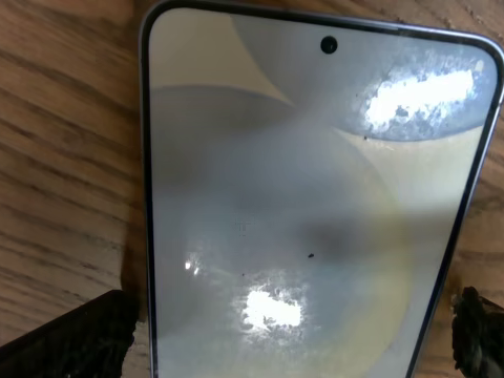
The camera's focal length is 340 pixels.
Prompt: my fingertips and the phone seen at [319, 114]: how far apart (centimeters)?
Response: 5.5 centimetres

